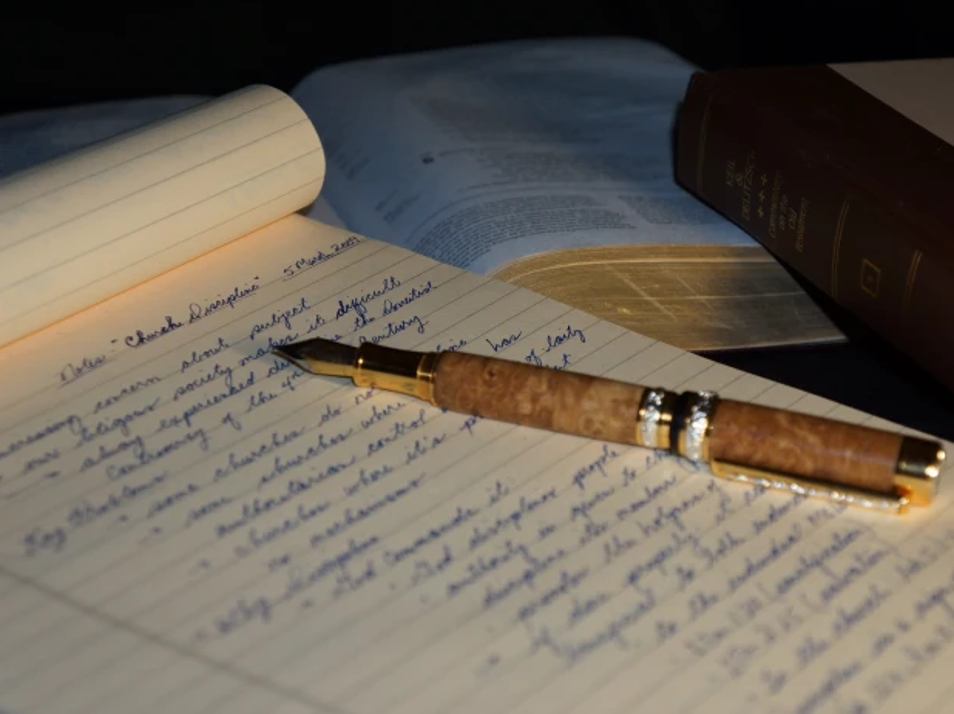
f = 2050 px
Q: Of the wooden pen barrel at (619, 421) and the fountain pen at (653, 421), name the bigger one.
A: my pick is the fountain pen
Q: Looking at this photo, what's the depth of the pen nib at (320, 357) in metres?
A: It's 0.462 meters away.
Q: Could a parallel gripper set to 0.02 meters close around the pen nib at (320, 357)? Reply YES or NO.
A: YES
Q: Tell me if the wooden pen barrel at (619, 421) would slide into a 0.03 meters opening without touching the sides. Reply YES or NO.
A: YES
